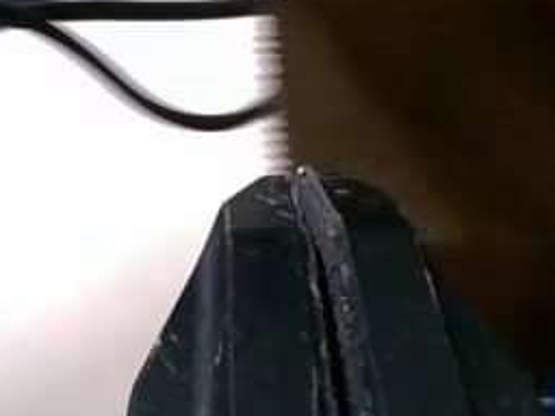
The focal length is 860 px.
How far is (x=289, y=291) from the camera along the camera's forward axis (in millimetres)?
70

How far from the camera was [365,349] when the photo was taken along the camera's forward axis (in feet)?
0.21

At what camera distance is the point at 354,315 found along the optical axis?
0.07 m

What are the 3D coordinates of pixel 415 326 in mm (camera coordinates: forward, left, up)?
(67, -10, -9)

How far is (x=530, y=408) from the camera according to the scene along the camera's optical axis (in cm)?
6.7

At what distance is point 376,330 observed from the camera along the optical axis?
66 millimetres

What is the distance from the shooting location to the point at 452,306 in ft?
0.24

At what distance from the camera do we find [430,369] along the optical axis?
0.210ft

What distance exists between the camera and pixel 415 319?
2.66 inches

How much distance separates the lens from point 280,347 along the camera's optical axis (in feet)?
0.21
